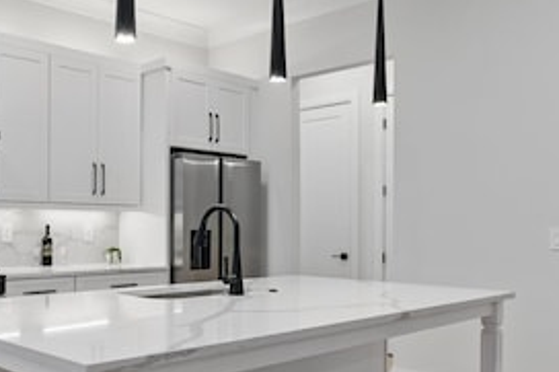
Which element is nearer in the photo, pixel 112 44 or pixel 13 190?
pixel 13 190

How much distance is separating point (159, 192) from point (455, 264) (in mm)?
2065

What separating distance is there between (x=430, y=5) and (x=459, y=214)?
138cm

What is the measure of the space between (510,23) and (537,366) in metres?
2.03

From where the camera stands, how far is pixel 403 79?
4.53 meters

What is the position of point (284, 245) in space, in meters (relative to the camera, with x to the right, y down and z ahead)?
(0.02, 0.49, 5.22)

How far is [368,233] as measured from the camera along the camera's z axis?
6043 millimetres

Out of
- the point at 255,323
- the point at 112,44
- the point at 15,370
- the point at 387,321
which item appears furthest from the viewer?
the point at 112,44

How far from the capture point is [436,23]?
4.42 m

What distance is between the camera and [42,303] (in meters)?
2.19

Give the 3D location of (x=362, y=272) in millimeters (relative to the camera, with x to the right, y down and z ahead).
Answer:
(729, 808, 6040)

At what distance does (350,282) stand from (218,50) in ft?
10.3

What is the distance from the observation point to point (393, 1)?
460 centimetres

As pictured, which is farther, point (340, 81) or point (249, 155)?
point (340, 81)

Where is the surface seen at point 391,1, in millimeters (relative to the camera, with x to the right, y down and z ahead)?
(721, -1246, 4610)

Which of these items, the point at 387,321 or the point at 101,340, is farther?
the point at 387,321

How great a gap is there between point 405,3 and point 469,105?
85 cm

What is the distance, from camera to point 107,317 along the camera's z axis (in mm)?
1892

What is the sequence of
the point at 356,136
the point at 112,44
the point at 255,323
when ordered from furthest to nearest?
the point at 356,136, the point at 112,44, the point at 255,323

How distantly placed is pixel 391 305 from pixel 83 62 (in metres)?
2.91

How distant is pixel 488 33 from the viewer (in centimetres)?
423

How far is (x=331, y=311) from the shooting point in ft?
7.16

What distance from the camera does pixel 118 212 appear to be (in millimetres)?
4864
